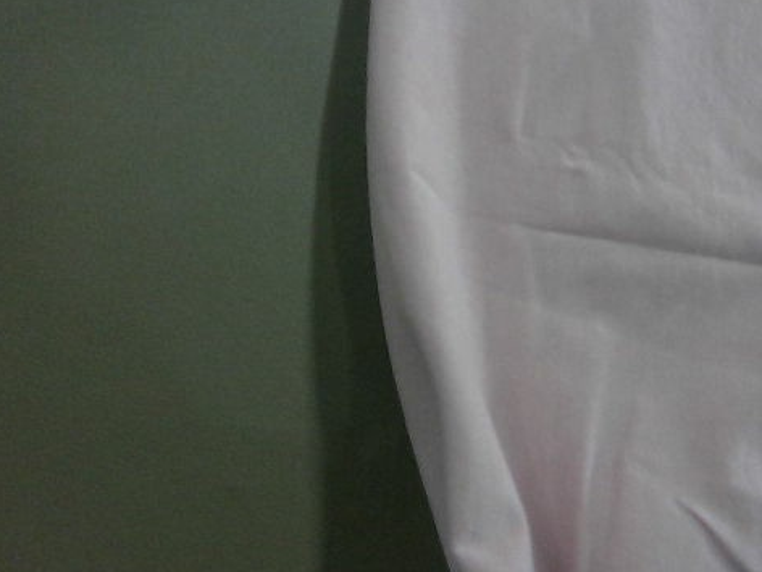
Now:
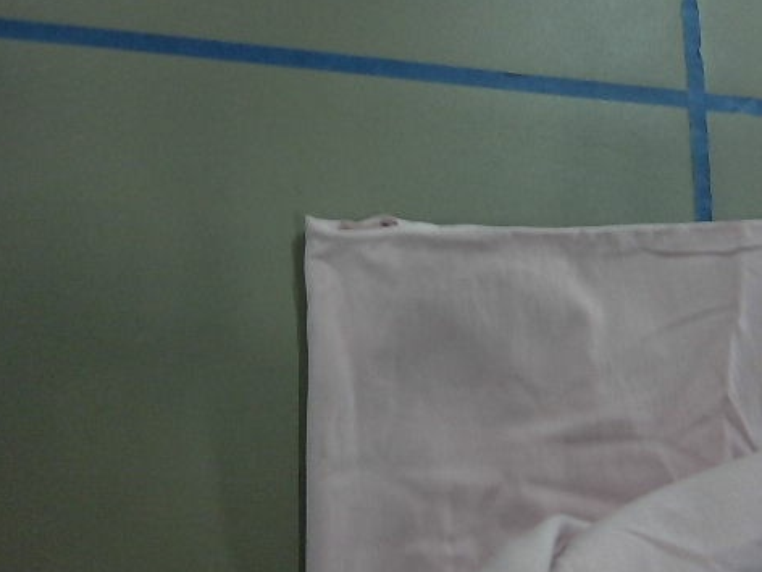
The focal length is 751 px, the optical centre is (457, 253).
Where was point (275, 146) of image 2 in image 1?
out of view
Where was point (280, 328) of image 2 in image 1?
out of view
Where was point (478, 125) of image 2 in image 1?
out of view
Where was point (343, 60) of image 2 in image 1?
out of view
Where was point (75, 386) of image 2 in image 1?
out of view
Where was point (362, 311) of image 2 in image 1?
out of view
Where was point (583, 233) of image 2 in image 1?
out of view
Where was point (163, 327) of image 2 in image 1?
out of view
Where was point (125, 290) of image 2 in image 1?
out of view
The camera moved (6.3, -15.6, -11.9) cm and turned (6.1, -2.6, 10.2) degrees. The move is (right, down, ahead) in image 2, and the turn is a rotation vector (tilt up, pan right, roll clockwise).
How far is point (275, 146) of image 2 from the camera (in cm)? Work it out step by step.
Same point in image 1: out of view, so can't triangulate
Estimated depth ≈ 35.0 cm
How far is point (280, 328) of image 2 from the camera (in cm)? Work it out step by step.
Same point in image 1: out of view, so can't triangulate
Estimated depth ≈ 32.8 cm
